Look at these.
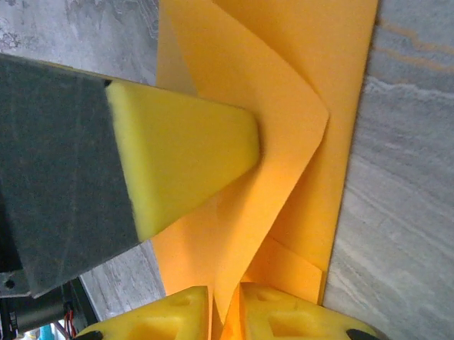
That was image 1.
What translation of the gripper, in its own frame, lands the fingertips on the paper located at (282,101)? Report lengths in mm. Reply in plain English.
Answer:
The displacement from the fingertips to the paper located at (282,101) in the end-effector frame is 15 mm right, 58 mm up and 9 mm forward.
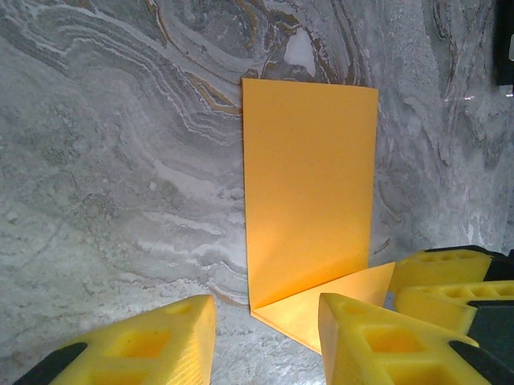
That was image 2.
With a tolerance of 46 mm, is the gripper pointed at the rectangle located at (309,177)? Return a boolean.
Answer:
true
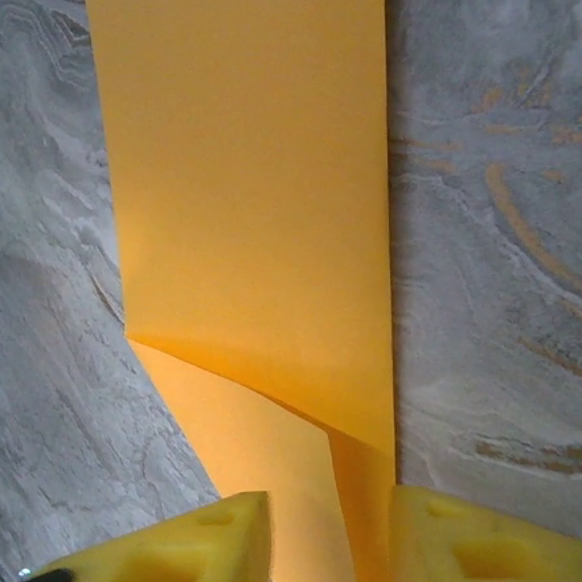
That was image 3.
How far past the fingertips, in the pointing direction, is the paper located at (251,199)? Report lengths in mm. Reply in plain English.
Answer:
The axial distance from the jaws to the paper located at (251,199) is 48 mm.
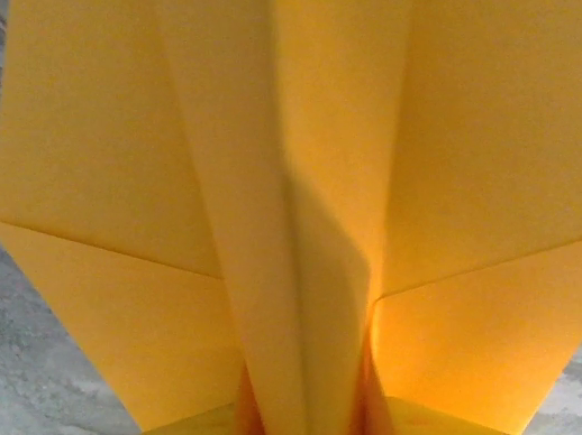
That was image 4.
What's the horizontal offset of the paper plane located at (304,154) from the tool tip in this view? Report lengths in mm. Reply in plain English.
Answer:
Seen from the wrist camera, the paper plane located at (304,154) is offset from the fingertips by 2 mm left.
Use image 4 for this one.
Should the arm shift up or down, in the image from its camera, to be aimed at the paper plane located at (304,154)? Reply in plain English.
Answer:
In the camera picture, the jaws need to travel toward the paper plane located at (304,154) by going up.
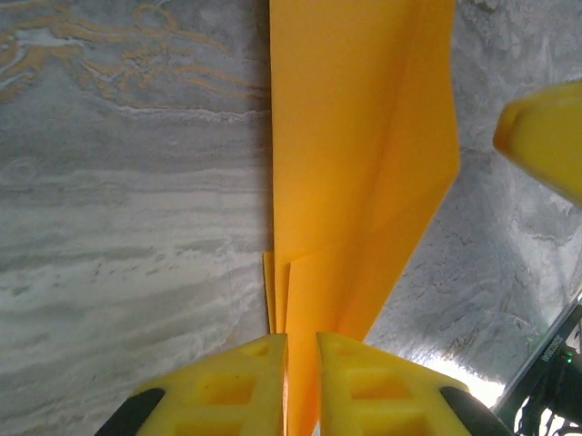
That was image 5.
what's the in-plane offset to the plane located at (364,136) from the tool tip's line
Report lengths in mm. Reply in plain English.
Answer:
The gripper is lined up with the plane located at (364,136) once it moves 24 mm right and 42 mm up.
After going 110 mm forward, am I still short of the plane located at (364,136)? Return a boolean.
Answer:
false
